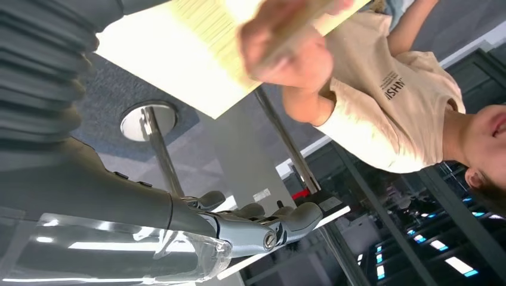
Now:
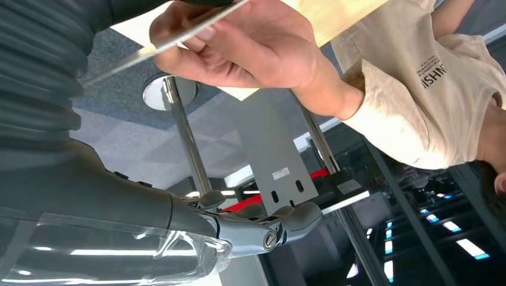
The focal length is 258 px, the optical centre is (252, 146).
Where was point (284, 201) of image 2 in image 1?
hidden
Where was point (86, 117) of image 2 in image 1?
hidden
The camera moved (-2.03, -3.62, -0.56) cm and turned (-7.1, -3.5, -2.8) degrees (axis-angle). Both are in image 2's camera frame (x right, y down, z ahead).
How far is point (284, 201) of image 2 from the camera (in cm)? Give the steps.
Same point in image 1: hidden, so can't triangulate
Depth by eye: about 91.0 cm
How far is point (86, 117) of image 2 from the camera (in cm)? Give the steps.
Same point in image 1: hidden, so can't triangulate
Depth by eye: about 152.4 cm
